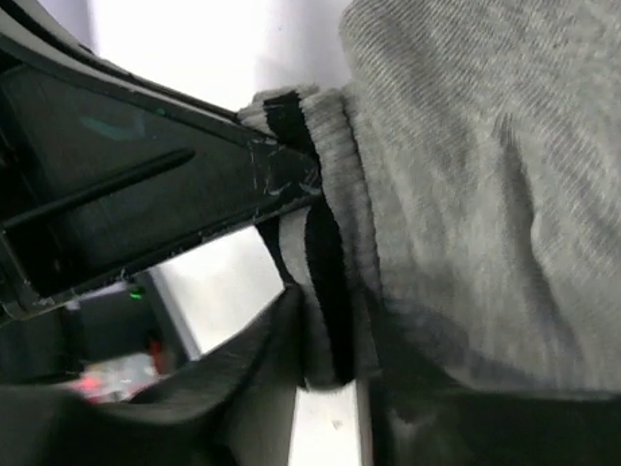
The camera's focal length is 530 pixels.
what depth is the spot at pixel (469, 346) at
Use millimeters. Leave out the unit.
112

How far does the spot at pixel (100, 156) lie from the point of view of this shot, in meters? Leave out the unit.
0.141

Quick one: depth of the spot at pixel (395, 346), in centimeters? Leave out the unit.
9.8

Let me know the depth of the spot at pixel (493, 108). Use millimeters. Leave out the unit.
97

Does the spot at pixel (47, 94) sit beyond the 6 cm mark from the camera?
Yep.

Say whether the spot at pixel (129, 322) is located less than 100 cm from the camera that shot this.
Yep.

